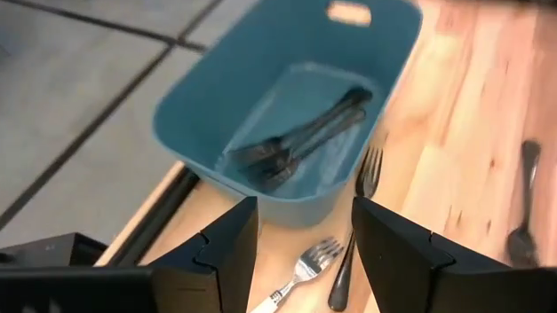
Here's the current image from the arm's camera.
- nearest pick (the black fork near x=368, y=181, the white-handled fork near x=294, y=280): the white-handled fork
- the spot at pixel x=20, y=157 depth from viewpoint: 1521mm
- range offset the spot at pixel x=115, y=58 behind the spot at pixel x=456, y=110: 1487mm
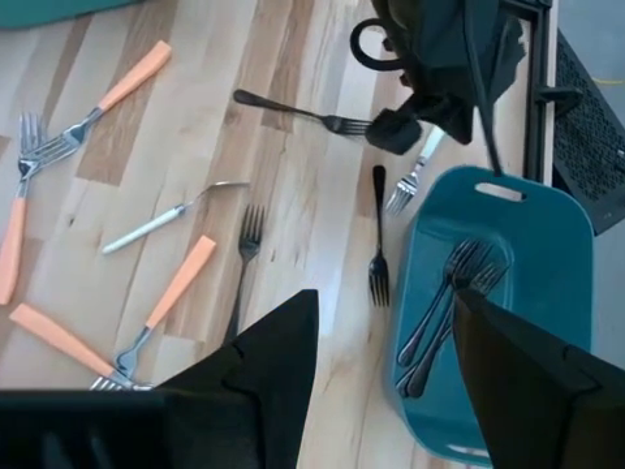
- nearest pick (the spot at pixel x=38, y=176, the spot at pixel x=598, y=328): the spot at pixel x=38, y=176
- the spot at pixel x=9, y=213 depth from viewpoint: 457mm
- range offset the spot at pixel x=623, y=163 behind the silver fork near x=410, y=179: 376mm
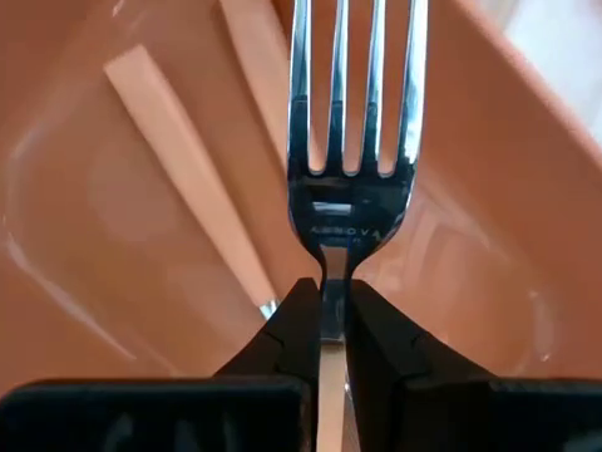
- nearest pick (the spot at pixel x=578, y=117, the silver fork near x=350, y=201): the silver fork near x=350, y=201
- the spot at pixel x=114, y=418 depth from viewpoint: 34mm
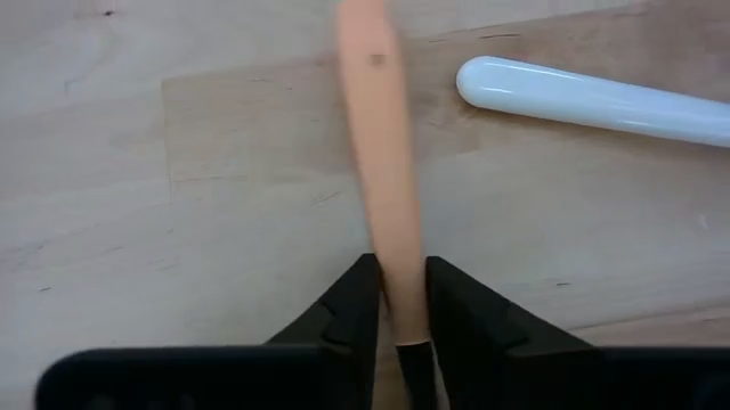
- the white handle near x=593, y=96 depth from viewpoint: 103mm
